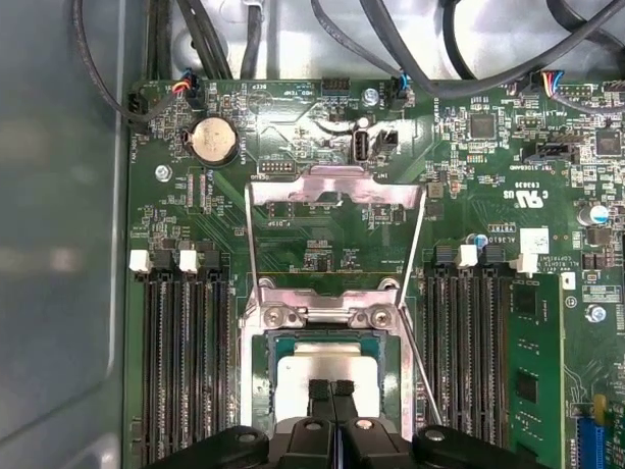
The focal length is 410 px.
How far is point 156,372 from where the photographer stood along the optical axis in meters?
0.17

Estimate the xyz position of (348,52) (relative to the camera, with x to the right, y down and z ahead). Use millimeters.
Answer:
(18, -91, 203)

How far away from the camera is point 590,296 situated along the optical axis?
0.18m

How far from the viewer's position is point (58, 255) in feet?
0.45

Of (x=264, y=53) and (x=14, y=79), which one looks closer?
(x=14, y=79)

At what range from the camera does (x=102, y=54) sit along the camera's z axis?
16.5 centimetres

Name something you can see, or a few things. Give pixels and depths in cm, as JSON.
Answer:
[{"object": "cpu cover", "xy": [336, 187], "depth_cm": 13.5}]

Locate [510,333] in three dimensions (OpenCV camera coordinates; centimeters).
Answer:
(8.4, 4.2, 17.0)

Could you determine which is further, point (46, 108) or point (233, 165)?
point (233, 165)

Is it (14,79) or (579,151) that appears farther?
(579,151)

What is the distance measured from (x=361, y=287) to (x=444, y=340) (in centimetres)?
4.3

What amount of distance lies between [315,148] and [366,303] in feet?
0.24

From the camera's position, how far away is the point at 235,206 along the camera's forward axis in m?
0.18

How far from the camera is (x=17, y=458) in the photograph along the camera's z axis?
117 mm

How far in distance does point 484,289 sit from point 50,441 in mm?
175

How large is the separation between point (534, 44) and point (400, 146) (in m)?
0.09

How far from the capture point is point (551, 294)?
15.0 cm

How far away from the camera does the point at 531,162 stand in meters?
0.19
